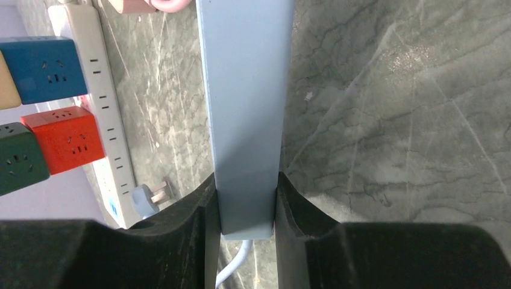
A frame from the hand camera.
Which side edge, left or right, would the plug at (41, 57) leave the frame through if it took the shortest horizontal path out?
left
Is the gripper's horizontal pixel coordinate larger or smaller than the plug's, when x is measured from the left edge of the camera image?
larger
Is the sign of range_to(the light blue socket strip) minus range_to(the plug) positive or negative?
negative
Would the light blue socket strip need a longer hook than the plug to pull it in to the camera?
no
